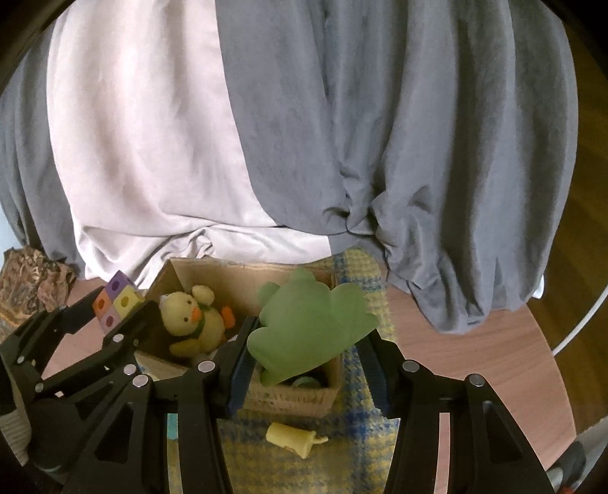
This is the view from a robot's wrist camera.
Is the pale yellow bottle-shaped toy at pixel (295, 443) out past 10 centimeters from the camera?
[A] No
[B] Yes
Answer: B
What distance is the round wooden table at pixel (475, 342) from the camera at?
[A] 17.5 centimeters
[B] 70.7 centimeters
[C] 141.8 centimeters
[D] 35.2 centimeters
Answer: D
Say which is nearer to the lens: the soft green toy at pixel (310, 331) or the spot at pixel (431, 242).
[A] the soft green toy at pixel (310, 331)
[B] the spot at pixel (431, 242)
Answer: A
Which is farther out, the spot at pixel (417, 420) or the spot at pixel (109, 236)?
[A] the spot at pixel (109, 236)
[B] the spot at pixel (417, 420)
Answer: A
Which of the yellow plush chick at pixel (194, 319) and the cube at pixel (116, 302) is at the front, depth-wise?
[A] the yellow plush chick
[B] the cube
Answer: B
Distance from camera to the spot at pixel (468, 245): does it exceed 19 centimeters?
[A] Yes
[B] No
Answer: A
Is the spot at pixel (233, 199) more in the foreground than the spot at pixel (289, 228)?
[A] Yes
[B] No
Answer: A
